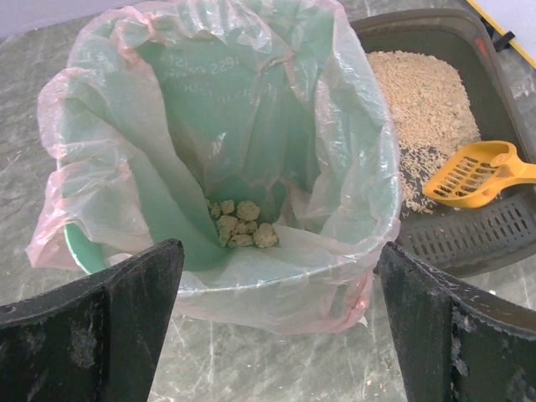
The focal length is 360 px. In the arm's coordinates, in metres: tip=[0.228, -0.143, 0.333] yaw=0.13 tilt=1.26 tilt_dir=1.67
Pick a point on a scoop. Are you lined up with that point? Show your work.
Scoop: at (486, 167)
Going straight down, the gripper lands at: (274, 272)
Offset right in the image ≈ 0.252 m
Offset up in the image ≈ 0.158 m
Image right, in the arm's axes = (cos(yaw), sin(yaw)) = (cos(0.13), sin(0.13)) = (0.992, 0.130)
Image up, in the arm's axes = (-sin(yaw), cos(yaw)) = (-0.130, 0.992)
Move = offset right · image right + offset up · image up = 0.252 · (0.992, 0.130) + 0.158 · (-0.130, 0.992) = (0.229, 0.189) m
New position = tip + move = (0.228, -0.143) + (0.229, 0.189) = (0.457, 0.046) m
Distance to move = √(0.229² + 0.189²) = 0.297 m
Lined up (within 0.02 m)? 0.297 ≥ 0.02, so no
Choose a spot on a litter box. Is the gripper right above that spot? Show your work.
Litter box: at (471, 240)
Going straight down, the gripper lands at: (274, 272)
Offset right in the image ≈ 0.234 m
Offset up in the image ≈ 0.075 m
Image right, in the arm's axes = (cos(yaw), sin(yaw)) = (cos(0.13), sin(0.13)) = (0.992, 0.130)
Image up, in the arm's axes = (-sin(yaw), cos(yaw)) = (-0.130, 0.992)
Move = offset right · image right + offset up · image up = 0.234 · (0.992, 0.130) + 0.075 · (-0.130, 0.992) = (0.222, 0.105) m
New position = tip + move = (0.228, -0.143) + (0.222, 0.105) = (0.450, -0.038) m
Distance to move = √(0.222² + 0.105²) = 0.246 m
Lined up (within 0.02 m)? 0.246 ≥ 0.02, so no
